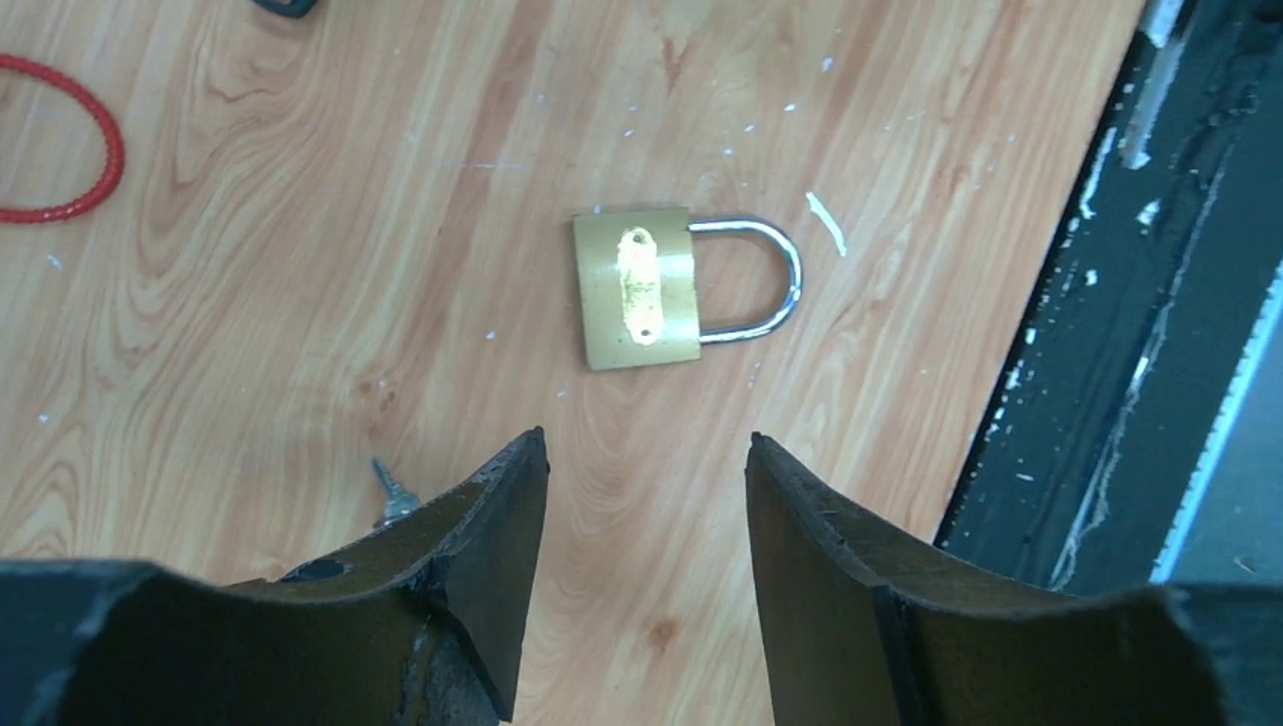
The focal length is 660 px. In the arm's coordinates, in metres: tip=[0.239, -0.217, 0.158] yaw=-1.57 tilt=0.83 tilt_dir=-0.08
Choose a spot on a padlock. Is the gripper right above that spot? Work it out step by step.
Padlock: pixel (634, 250)
Going straight down, the gripper lands at: (619, 385)
Error right in the image ≈ 0.005 m
Error up in the image ≈ 0.059 m
Image right, in the arm's axes = (cos(yaw), sin(yaw)) = (cos(-1.57), sin(-1.57)) = (0.001, -1.000)
Image up, in the arm's axes = (-sin(yaw), cos(yaw)) = (1.000, 0.001)
Move = error right * image right + error up * image up = 0.005 * (0.001, -1.000) + 0.059 * (1.000, 0.001) = (0.059, -0.005) m
Goal = tip + move = (0.239, -0.217) + (0.059, -0.005) = (0.298, -0.222) m
Distance to move = sqrt(0.059^2 + (-0.005)^2) = 0.059 m
Lined up (within 0.02 m)? 0.059 >= 0.02, so no
